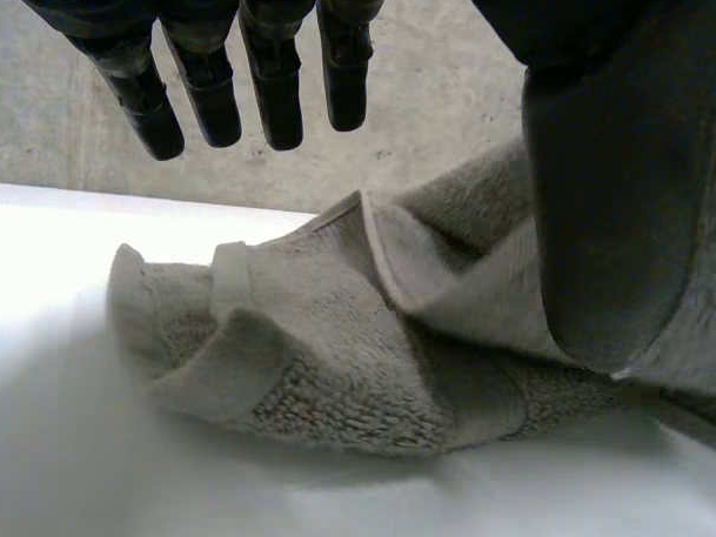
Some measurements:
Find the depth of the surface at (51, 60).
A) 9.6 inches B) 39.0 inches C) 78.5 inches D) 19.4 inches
D)
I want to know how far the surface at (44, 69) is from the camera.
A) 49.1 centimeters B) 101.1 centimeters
A)
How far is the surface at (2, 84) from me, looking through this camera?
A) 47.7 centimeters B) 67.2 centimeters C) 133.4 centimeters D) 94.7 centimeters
A)
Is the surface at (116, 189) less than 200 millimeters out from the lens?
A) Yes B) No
B)
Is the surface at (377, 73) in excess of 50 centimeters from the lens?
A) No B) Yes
B)
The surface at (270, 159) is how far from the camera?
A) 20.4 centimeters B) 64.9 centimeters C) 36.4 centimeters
B)
